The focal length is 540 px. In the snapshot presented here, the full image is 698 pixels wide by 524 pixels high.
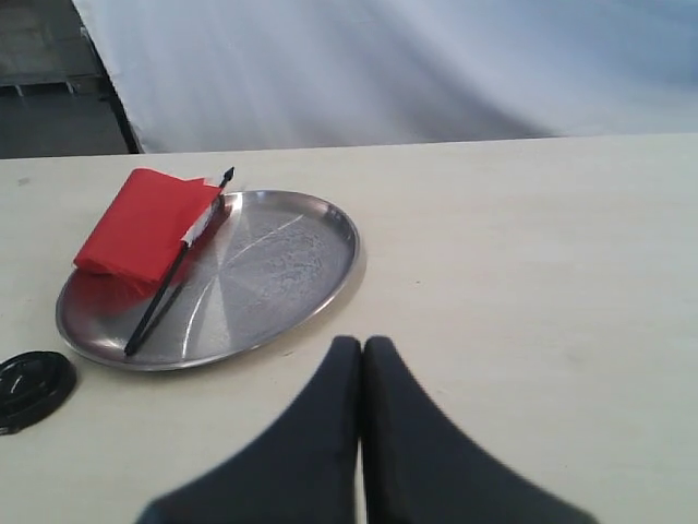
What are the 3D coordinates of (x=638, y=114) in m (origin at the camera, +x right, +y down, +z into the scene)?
(0.455, -0.198, 0.850)

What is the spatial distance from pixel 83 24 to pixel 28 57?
3347 mm

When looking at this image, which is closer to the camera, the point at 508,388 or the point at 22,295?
the point at 508,388

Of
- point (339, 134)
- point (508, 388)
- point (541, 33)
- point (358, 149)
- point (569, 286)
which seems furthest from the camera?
point (339, 134)

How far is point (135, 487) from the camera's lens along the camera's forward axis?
318 mm

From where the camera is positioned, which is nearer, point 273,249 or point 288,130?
point 273,249

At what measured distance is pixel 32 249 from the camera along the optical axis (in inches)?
23.18

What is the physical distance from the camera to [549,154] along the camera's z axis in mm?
629

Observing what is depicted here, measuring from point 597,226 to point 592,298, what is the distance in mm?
107

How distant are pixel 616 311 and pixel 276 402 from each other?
0.250 m

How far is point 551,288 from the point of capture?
1.387ft

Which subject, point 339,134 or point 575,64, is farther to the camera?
point 339,134

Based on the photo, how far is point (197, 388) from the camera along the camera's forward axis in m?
0.380

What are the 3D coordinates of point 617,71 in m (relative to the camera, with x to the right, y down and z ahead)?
(0.415, -0.259, 0.833)

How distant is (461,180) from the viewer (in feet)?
1.972

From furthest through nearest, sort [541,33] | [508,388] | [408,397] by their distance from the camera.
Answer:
[541,33] > [508,388] > [408,397]

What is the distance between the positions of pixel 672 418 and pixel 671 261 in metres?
0.165

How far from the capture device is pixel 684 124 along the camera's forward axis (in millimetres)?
831

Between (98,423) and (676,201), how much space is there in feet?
1.704

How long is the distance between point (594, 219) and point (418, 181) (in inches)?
7.57

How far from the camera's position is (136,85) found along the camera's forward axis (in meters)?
1.257

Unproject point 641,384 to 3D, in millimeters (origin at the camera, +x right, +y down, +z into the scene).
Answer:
(181, 89, 334)

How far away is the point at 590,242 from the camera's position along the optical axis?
0.468 meters
